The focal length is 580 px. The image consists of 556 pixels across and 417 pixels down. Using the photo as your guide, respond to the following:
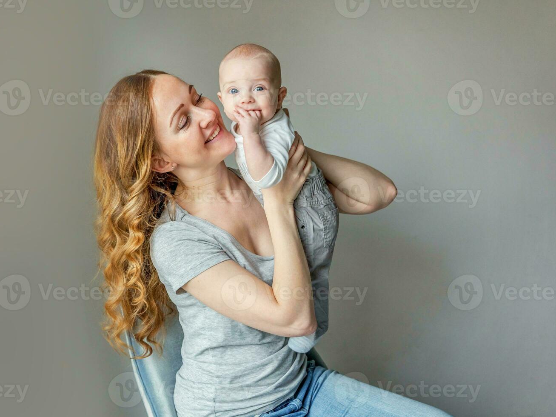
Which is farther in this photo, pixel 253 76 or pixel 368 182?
pixel 368 182

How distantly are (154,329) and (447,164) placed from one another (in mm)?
1580

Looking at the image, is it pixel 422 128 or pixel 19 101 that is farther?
pixel 422 128

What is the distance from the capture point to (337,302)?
8.89 ft

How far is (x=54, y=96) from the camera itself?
184 centimetres

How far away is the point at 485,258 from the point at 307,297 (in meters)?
1.56

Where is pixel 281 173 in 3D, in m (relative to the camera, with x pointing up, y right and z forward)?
(0.09, 0.01, 1.43)

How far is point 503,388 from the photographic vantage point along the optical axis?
2.72 meters

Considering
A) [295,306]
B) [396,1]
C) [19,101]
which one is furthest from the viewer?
[396,1]

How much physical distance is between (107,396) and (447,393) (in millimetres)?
1551

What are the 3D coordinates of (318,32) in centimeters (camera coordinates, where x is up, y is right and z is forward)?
(77, 18, 251)

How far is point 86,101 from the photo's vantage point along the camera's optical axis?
201 cm

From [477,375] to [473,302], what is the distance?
349 mm

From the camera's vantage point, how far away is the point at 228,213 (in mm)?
1566

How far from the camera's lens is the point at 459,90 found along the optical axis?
2.59 m

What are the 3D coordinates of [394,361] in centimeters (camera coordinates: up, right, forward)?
(-72, 55, 274)

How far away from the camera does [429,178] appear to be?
262 centimetres

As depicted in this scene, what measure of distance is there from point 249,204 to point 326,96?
1.06 m

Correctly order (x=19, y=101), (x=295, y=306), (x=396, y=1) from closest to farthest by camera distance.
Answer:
1. (x=295, y=306)
2. (x=19, y=101)
3. (x=396, y=1)

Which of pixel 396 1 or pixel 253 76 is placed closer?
pixel 253 76

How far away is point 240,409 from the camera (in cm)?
151

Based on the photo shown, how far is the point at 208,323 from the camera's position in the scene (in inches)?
58.8

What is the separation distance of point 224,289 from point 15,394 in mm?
750
